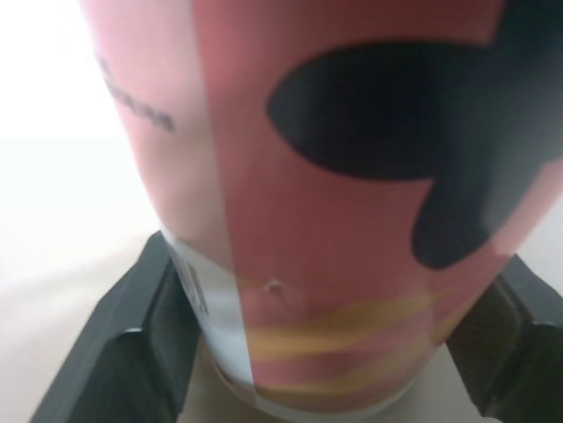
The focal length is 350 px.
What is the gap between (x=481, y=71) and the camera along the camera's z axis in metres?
0.037

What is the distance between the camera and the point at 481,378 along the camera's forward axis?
0.216 ft

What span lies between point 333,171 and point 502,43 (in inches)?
0.86

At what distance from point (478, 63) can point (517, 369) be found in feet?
0.177

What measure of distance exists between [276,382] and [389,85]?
53 millimetres

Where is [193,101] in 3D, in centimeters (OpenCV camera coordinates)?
(-1.1, -1.3, 4.1)

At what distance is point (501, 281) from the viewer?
6.3 centimetres

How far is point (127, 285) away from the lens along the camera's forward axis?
0.063m

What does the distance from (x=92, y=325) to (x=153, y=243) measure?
0.063 feet

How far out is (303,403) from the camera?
0.213ft

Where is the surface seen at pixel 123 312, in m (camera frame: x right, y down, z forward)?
(-0.027, 0.017, 0.058)

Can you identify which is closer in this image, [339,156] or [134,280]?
[339,156]

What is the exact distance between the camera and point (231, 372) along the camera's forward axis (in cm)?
6.9

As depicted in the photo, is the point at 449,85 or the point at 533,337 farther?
the point at 533,337

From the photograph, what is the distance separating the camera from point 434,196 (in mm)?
44

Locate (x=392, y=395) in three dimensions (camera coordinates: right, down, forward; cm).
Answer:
(2.2, 3.7, 7.0)

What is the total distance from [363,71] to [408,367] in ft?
0.182

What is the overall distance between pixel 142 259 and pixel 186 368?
0.076ft

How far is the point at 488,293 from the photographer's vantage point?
0.211ft

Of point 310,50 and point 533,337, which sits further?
point 533,337

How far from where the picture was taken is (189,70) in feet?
0.126
